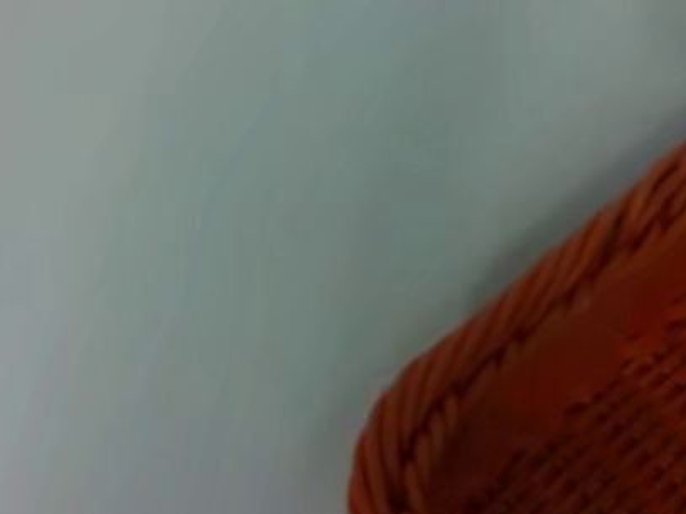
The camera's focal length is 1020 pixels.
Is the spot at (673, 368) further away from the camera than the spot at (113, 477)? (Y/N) Y
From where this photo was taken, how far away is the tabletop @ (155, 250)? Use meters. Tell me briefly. The tabletop @ (155, 250) appears at a camera distance of 0.287 m.
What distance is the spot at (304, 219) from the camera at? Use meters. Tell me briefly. The camera is separated from the spot at (304, 219) by 0.302 m.
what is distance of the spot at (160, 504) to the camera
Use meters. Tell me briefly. From the viewpoint of this photo, the spot at (160, 504) is 0.265 m away.
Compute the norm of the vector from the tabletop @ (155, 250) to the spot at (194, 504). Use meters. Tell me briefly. The spot at (194, 504) lies at a distance from the tabletop @ (155, 250) of about 0.070 m.
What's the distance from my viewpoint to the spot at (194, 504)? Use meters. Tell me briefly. Relative to the camera, the spot at (194, 504) sits at a depth of 0.267 m.
